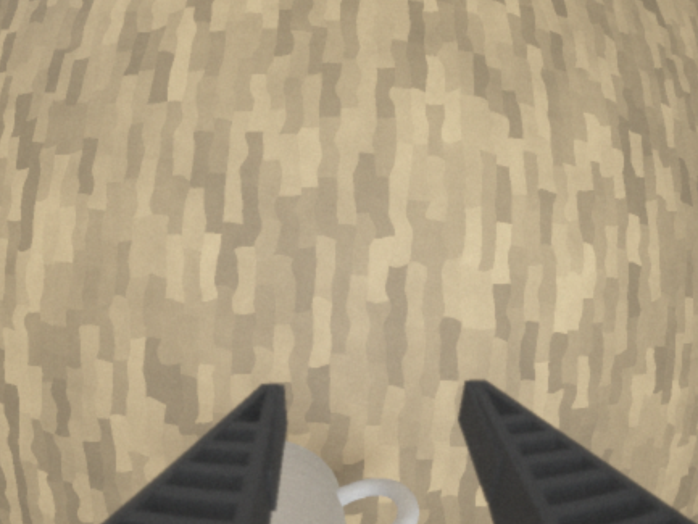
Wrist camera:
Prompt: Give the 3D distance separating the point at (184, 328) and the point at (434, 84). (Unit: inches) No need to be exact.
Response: 8 in

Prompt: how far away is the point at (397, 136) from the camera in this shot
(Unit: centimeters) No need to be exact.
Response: 26 cm

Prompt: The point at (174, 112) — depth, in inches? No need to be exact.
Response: 10 in

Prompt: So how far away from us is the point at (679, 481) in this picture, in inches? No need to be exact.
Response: 10 in

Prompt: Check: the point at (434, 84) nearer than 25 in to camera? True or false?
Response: true

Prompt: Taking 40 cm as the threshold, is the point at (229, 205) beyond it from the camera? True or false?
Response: false

